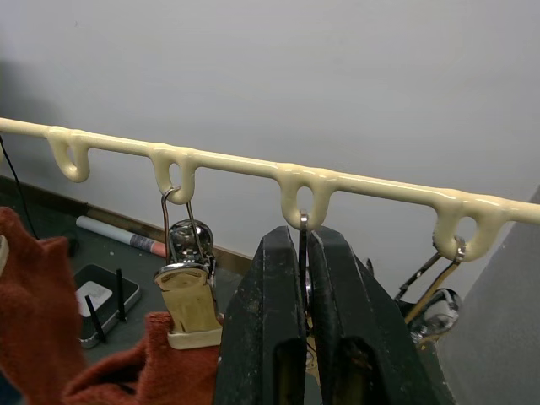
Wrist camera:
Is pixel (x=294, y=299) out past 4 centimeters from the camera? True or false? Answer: true
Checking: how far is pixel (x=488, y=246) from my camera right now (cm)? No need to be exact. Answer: That's 9 centimeters.
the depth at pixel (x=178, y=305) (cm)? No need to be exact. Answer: Somewhere near 11 centimeters.
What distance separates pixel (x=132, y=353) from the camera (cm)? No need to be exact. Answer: About 12 centimeters.
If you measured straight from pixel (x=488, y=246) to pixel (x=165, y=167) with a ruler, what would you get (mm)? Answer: Somewhere around 101 millimeters.
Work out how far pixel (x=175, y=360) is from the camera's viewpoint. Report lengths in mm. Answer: 117 millimeters.
